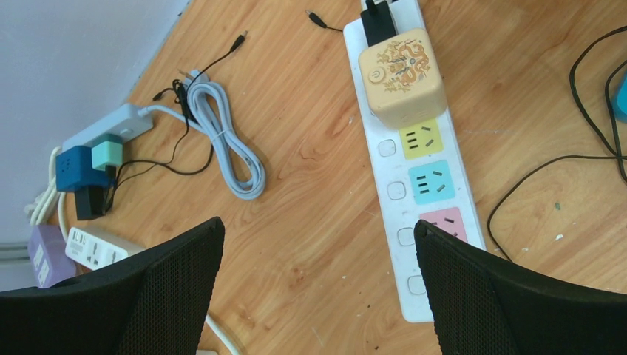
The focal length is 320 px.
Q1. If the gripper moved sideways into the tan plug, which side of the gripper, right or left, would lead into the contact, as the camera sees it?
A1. Right.

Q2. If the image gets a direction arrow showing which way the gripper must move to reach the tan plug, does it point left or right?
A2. Right.

